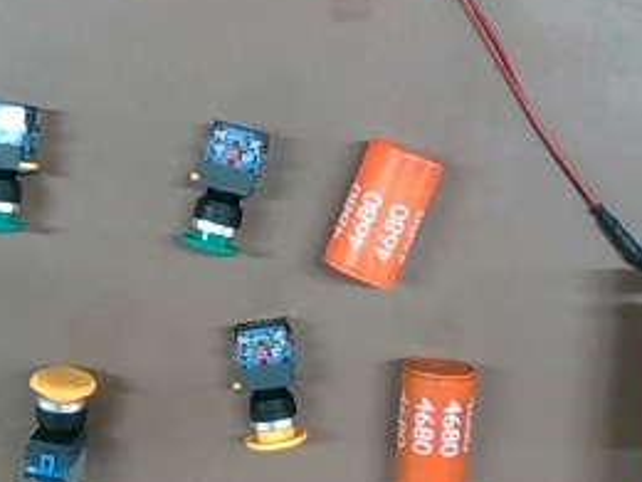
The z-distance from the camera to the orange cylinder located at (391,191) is 56 centimeters.
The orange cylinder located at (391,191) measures 5 centimeters across.
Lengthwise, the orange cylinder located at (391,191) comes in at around 8 centimeters.
